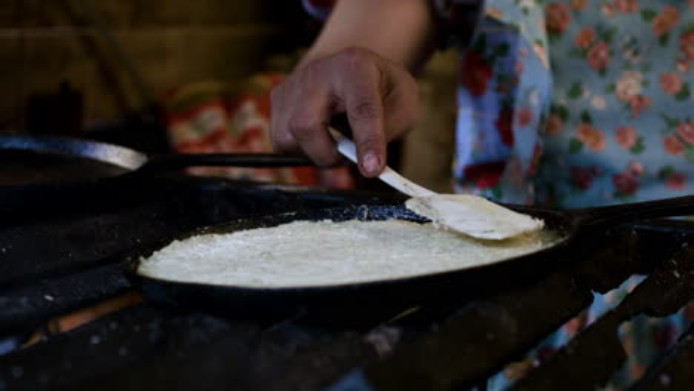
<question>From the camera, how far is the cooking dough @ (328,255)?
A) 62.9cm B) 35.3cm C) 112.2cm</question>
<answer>A</answer>
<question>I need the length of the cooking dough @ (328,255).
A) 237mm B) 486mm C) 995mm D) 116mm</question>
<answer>A</answer>
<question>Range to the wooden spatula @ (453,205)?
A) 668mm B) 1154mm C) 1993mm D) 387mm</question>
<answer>A</answer>
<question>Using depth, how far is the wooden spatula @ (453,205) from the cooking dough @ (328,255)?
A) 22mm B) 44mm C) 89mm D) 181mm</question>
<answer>C</answer>
